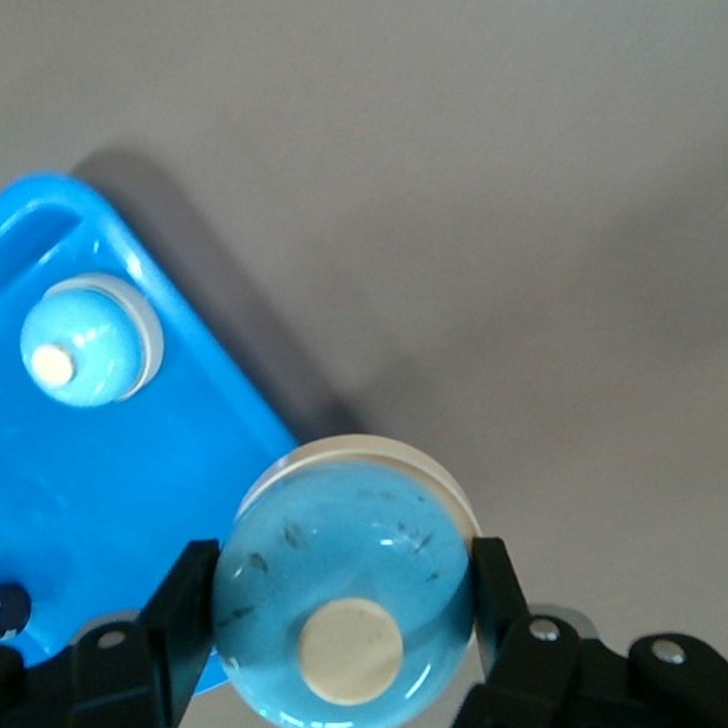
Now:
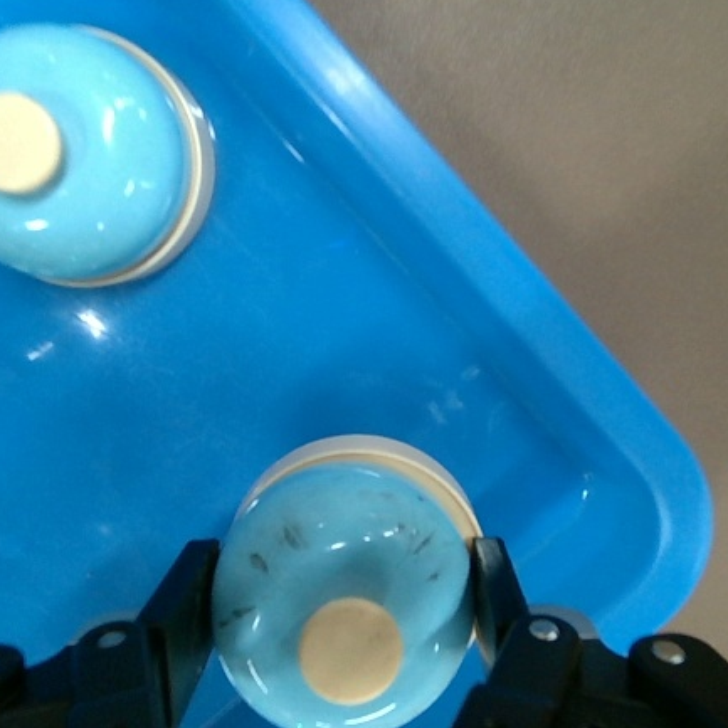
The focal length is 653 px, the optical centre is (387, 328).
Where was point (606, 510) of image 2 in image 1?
hidden
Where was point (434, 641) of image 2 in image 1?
moved
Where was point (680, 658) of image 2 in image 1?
on the gripper
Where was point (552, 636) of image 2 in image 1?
on the gripper
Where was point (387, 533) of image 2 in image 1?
moved
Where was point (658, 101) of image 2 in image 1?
[398, 343]
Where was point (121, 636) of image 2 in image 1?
on the gripper
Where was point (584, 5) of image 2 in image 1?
[357, 285]
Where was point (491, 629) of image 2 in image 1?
on the gripper
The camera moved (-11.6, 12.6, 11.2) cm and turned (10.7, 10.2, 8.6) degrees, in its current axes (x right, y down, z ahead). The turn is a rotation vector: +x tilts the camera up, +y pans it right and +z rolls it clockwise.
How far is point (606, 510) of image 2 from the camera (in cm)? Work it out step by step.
Match in image 1: hidden, so can't triangulate
Depth by eye ≈ 18.3 cm
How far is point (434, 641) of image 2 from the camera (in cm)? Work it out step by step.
Match in image 1: it moved, so can't triangulate
Depth by eye ≈ 12.8 cm
